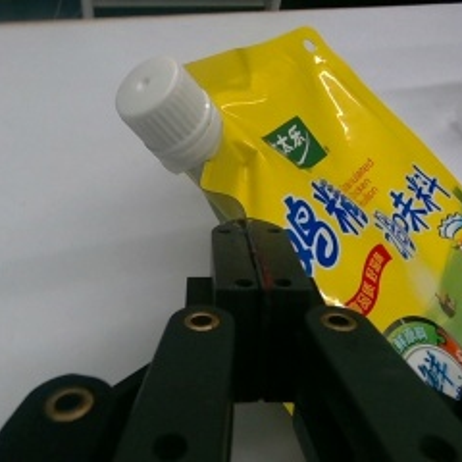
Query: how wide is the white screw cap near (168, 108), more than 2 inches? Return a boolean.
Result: False
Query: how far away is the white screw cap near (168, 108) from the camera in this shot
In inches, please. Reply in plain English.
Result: 4 inches.
